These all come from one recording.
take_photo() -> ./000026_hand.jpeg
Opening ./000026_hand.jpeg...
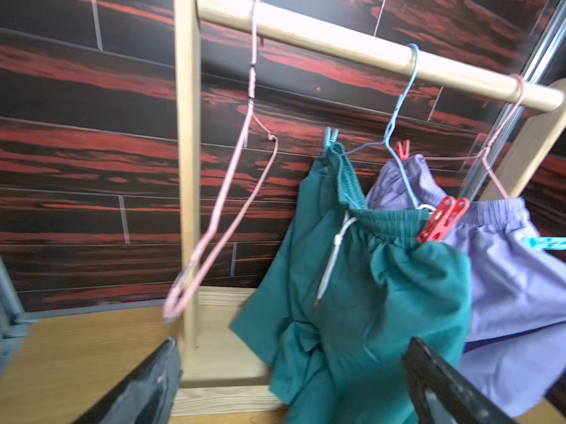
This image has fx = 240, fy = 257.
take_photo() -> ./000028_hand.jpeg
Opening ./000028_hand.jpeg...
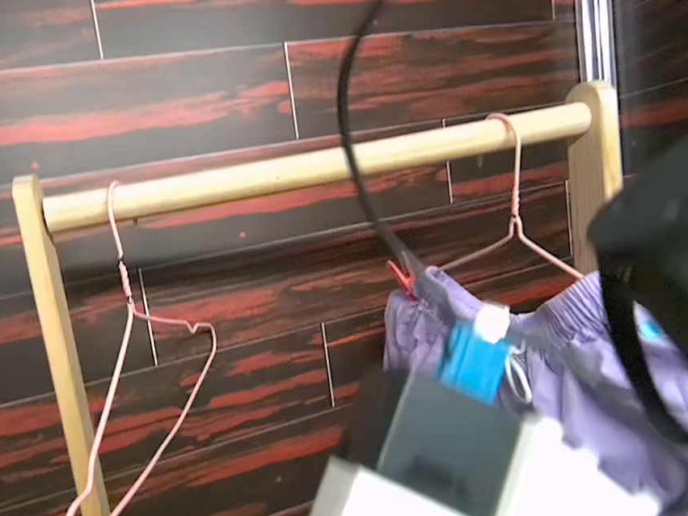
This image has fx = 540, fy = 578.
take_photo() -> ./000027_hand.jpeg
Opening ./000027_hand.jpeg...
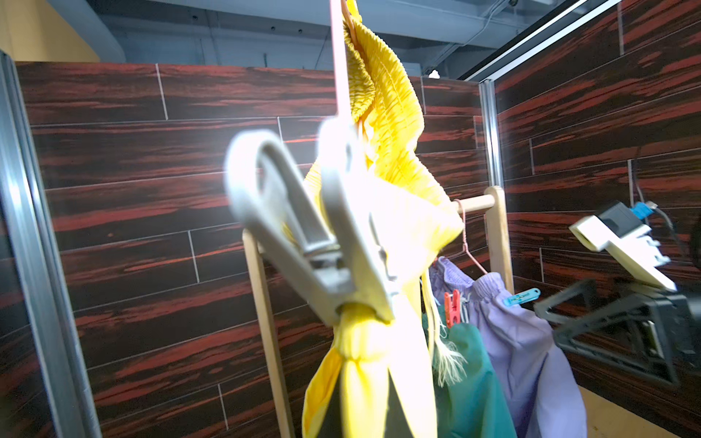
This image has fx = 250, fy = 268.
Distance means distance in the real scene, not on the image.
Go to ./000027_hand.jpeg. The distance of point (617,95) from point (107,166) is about one hundred eleven centimetres.
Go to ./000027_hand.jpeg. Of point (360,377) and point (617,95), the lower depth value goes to point (360,377).
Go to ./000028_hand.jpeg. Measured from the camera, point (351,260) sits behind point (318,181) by twenty-five centimetres.
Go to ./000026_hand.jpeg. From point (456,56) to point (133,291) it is ninety centimetres.
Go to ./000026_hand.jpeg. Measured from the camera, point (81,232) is forty-seven centimetres away.
